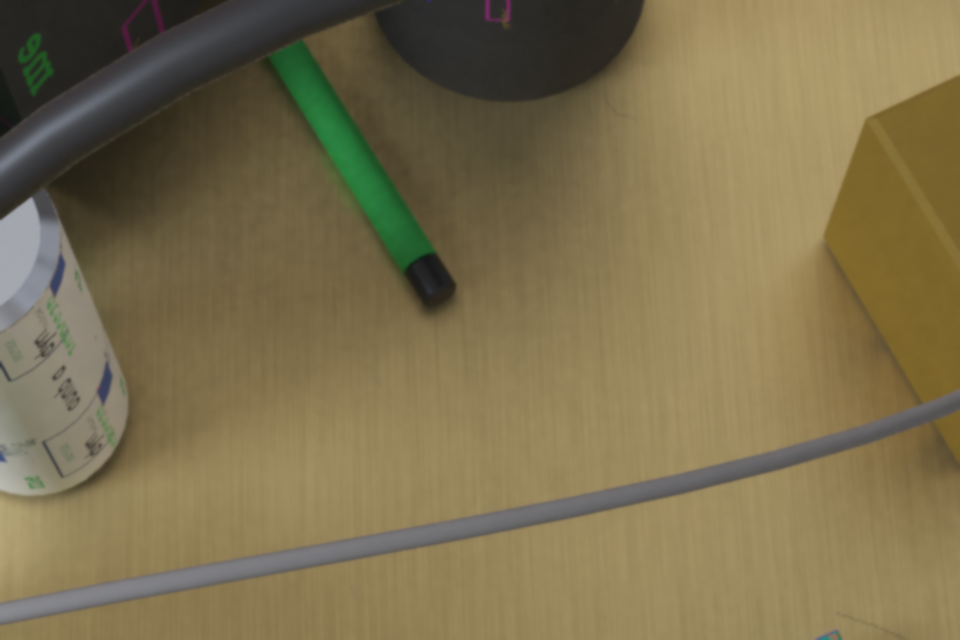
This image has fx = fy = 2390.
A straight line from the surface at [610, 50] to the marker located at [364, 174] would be 8.6 centimeters long.
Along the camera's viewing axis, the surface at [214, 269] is 71.9 centimeters out.
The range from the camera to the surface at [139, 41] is 72.4 centimeters.
